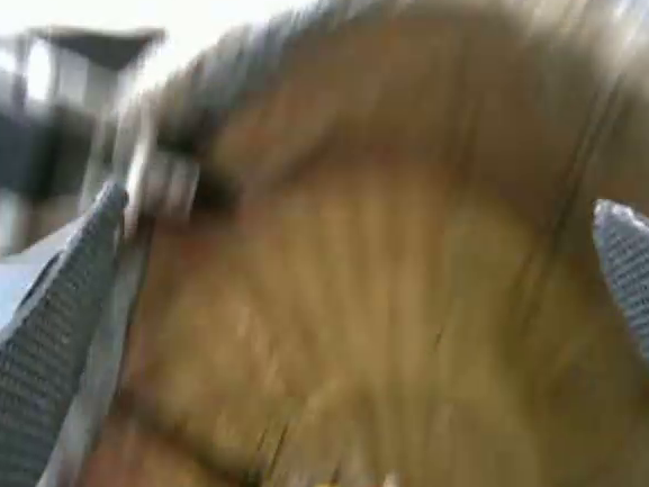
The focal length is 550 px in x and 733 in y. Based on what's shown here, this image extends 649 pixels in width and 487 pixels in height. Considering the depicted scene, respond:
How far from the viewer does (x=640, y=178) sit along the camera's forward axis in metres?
0.196

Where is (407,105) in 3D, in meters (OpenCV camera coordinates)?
(0.035, -0.044, 0.232)

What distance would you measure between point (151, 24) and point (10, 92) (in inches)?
36.55

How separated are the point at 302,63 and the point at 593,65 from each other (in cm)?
10.2

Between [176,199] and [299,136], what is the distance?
5.6 centimetres

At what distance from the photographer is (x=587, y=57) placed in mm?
183

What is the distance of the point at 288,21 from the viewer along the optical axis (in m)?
0.195

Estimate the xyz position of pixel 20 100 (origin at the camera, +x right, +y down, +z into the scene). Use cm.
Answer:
(-8.2, -2.9, 14.6)

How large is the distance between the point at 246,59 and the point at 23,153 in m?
0.080

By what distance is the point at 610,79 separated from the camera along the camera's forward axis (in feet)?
0.596

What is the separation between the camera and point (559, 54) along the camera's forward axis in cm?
18.8

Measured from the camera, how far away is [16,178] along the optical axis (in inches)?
6.13

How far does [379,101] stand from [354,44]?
0.030 metres

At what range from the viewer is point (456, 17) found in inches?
7.71

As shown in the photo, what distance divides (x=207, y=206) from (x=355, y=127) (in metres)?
0.071

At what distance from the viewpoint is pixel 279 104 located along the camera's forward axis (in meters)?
0.220

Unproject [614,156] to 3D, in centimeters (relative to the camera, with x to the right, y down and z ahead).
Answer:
(10.6, -2.4, 20.1)

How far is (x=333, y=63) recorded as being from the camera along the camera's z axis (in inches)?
8.35
